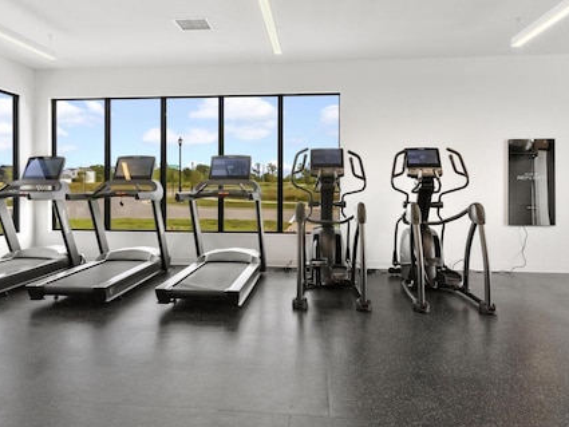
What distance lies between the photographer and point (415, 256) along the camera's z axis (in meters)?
5.18

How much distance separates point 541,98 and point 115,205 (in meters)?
7.27

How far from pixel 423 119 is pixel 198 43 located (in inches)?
143

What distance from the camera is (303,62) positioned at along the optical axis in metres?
7.15

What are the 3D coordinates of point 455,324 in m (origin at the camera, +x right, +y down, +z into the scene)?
(1.61, 1.04, 4.49)

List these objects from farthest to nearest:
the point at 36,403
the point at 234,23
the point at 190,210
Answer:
the point at 190,210 → the point at 234,23 → the point at 36,403

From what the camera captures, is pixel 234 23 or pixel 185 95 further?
pixel 185 95

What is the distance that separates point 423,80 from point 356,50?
129cm

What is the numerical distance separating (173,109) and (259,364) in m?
5.23

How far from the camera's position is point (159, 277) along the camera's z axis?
649 cm

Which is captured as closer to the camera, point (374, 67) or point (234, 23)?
point (234, 23)

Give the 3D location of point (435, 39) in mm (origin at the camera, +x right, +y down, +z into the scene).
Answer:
(2027, -2361, 6088)

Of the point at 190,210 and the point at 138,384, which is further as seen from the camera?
the point at 190,210

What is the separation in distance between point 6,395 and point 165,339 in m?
1.31

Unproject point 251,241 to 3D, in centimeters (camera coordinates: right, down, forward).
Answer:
(-57, 45, 739)

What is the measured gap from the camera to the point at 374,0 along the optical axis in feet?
15.3

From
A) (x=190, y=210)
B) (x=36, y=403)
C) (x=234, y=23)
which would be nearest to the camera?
(x=36, y=403)

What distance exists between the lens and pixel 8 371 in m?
3.14

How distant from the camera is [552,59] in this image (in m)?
6.93

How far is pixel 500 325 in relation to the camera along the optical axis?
177 inches

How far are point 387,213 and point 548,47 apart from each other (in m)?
3.24

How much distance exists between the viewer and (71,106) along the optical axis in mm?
7482

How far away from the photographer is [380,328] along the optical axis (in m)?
4.33
